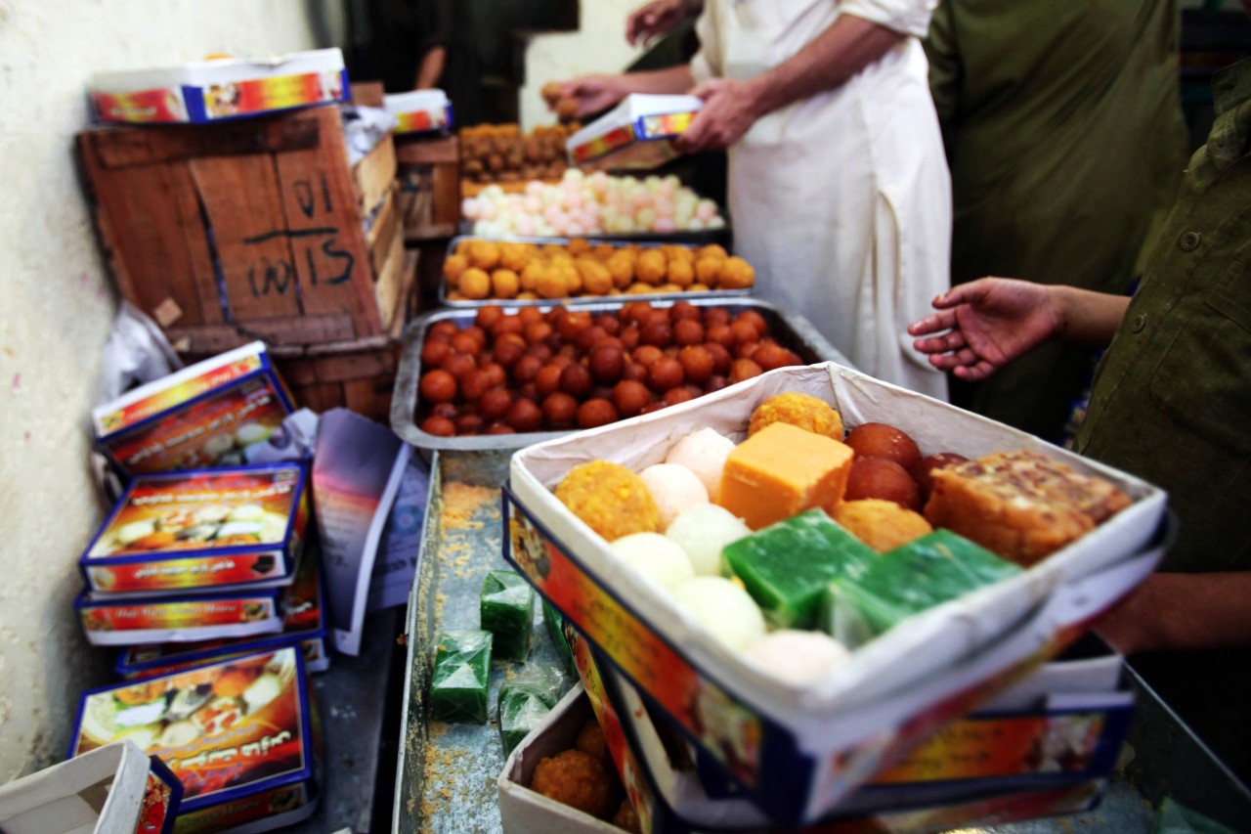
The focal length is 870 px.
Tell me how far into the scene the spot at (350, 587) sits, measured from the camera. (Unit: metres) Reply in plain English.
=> The spot at (350, 587) sits 0.849 m from the camera.
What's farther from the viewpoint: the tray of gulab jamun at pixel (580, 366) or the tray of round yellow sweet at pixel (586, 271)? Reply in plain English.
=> In terms of distance to the camera, between the tray of gulab jamun at pixel (580, 366) and the tray of round yellow sweet at pixel (586, 271) the larger belongs to the tray of round yellow sweet.
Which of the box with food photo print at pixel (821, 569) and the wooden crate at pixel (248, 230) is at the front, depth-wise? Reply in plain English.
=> Between the box with food photo print at pixel (821, 569) and the wooden crate at pixel (248, 230), the lens is nearest to the box with food photo print.
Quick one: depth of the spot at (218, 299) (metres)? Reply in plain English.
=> The spot at (218, 299) appears at a camera distance of 0.927 m.
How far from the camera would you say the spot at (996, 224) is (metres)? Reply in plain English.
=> In camera coordinates, the spot at (996, 224) has a depth of 1.298 m.
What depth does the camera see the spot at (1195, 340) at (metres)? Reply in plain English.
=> Looking through the camera, the spot at (1195, 340) is about 0.591 m away.
